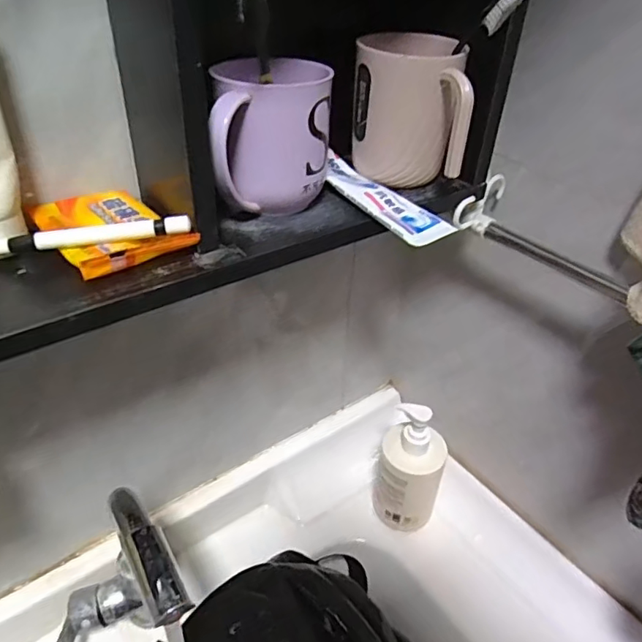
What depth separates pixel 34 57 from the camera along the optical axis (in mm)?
328

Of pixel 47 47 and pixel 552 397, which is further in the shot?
pixel 552 397

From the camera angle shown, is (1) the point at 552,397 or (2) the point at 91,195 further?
(1) the point at 552,397

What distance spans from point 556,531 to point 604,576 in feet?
0.207

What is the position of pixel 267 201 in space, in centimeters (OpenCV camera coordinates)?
(-3.9, -8.7, 38.9)

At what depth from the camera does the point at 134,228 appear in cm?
35.1

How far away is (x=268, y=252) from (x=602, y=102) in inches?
11.84

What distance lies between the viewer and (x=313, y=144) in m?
0.372

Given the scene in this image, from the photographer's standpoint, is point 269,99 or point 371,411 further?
point 371,411

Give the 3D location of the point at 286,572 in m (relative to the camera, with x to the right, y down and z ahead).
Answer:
(-0.035, 0.257, 0.545)

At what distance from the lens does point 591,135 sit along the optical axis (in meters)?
0.449

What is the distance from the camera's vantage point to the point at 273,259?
36.6 cm

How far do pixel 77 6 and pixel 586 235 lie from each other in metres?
0.435

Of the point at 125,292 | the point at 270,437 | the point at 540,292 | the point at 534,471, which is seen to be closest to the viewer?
the point at 125,292

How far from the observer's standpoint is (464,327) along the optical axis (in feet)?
2.095

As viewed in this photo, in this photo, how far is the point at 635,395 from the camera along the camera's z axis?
0.494 meters

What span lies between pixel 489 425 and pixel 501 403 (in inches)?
1.57

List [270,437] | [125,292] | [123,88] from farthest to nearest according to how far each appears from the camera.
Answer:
[270,437]
[123,88]
[125,292]

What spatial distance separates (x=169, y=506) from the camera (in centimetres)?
61.7

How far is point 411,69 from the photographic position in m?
0.393

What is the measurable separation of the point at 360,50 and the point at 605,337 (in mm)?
332

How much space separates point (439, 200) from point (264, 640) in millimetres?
420

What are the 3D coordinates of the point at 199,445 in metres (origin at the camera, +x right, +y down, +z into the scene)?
(-0.144, 0.148, 0.632)
